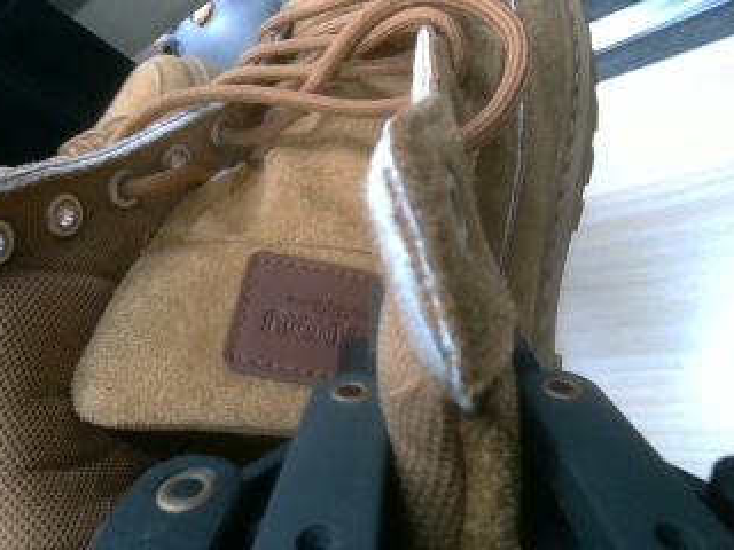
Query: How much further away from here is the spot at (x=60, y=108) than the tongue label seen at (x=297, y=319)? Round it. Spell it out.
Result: eighty-five centimetres
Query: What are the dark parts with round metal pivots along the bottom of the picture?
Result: The gripper's fingers
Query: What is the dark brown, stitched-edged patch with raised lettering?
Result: A label on the shoe's tongue
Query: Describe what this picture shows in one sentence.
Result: A close-up of tan suede lace-up footwear, with dark gripper fingers closed around the edge of its opening and a pale surface to the right.
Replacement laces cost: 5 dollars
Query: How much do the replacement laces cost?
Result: 5 dollars
